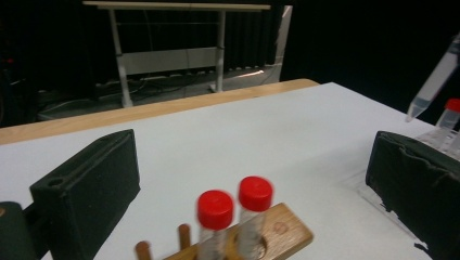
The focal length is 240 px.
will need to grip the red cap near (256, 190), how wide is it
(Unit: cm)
approximately 2 centimetres

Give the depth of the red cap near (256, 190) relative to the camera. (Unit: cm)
approximately 14 centimetres

